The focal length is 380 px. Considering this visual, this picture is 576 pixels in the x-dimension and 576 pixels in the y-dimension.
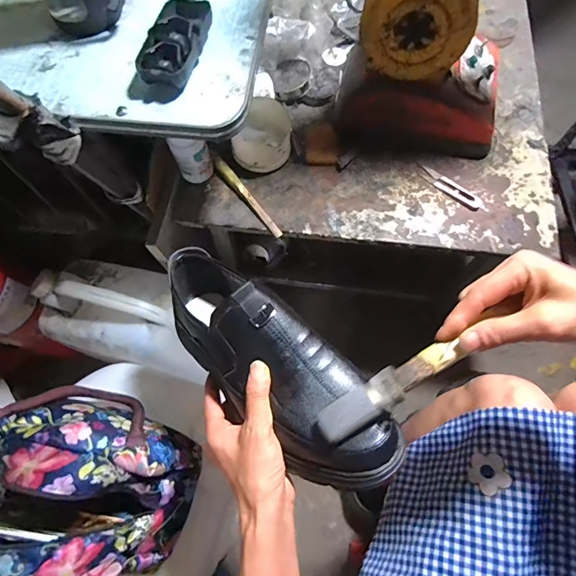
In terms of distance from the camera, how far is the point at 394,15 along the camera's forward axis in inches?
17.52

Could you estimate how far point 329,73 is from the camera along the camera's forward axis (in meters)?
0.642

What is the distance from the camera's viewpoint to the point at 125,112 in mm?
385

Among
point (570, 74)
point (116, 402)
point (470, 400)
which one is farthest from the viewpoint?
point (570, 74)

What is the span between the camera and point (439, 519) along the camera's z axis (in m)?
0.394

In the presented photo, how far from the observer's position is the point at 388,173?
584mm

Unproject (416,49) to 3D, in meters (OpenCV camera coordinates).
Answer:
(0.159, -0.297, 0.477)

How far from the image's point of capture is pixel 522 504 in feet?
1.205

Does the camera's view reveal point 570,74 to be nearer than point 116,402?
No

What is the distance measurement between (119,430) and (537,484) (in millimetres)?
437

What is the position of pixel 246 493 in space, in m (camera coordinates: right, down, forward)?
(-0.032, 0.158, 0.294)

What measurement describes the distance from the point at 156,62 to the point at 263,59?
0.855 feet

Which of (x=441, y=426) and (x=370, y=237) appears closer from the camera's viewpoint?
(x=441, y=426)

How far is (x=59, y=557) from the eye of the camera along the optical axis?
14.90 inches

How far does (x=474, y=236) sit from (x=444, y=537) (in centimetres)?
37.4

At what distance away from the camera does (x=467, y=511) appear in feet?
1.244

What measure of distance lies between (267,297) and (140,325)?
0.312 m

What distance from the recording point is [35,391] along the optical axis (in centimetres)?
83.2

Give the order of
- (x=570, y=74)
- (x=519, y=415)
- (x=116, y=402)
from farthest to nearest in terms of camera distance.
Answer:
(x=570, y=74) → (x=116, y=402) → (x=519, y=415)

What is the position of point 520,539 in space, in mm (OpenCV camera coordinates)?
(218, 235, 359)

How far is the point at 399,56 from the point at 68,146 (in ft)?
1.341

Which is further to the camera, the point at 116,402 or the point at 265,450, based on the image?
the point at 116,402

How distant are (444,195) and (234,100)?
0.342 m
